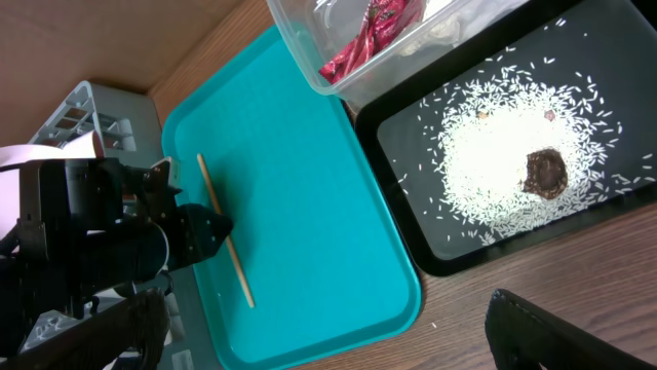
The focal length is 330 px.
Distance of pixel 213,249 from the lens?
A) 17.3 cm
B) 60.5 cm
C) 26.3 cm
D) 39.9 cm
D) 39.9 cm
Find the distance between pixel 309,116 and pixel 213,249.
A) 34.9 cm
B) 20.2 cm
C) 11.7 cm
B) 20.2 cm
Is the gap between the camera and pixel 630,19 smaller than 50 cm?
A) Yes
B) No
A) Yes
